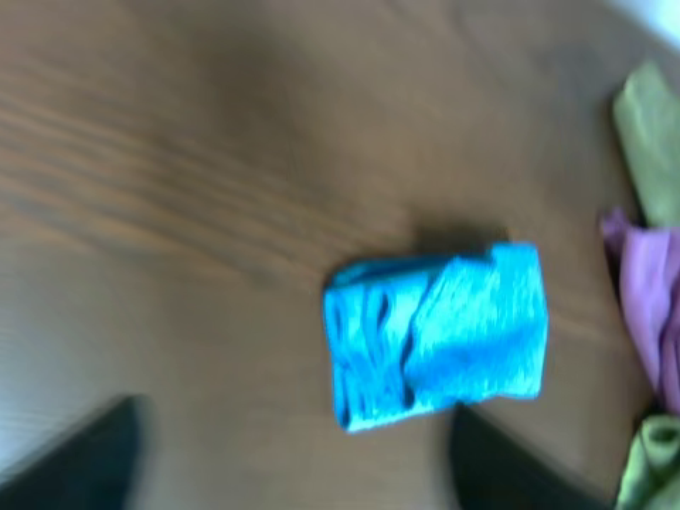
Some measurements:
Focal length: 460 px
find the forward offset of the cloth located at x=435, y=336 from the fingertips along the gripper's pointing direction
Around 16.8 centimetres to go.
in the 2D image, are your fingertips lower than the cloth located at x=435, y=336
Yes.
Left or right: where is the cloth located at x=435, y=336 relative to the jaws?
The cloth located at x=435, y=336? right.
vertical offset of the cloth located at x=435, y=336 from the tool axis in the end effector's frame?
It's 10.2 centimetres down.
